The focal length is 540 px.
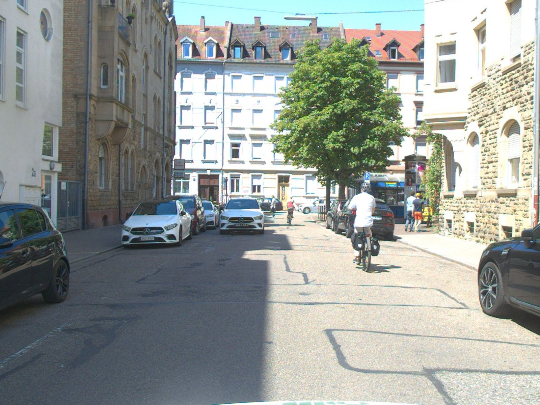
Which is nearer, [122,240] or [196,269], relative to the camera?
[196,269]

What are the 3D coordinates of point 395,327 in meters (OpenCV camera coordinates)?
(1.49, 1.41, 6.39)

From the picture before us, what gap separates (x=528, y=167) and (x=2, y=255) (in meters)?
14.0

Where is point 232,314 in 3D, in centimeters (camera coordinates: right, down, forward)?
(-48, 137, 704)

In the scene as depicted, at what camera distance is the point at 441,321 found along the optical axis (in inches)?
265

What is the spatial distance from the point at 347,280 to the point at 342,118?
2307 cm

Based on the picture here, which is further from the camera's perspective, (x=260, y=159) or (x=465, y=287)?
(x=260, y=159)

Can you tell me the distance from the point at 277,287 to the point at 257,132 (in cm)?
5203

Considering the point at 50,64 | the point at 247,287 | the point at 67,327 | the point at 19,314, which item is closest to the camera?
the point at 67,327

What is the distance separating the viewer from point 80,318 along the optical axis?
23.3 ft

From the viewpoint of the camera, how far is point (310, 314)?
7.06 meters

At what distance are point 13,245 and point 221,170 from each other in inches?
2120

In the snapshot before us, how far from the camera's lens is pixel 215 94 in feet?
198

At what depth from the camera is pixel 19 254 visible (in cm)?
690

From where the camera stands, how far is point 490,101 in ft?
59.8

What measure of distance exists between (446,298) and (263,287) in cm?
298

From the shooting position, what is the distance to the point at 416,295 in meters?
8.56

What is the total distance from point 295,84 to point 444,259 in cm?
2028

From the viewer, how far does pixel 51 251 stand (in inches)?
313

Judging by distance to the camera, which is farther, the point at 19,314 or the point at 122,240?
the point at 122,240

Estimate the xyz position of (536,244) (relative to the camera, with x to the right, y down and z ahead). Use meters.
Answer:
(3.23, 0.49, 6.45)

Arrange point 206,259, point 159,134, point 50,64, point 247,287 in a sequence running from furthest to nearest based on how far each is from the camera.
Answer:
point 159,134
point 50,64
point 206,259
point 247,287

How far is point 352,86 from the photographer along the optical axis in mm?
30797
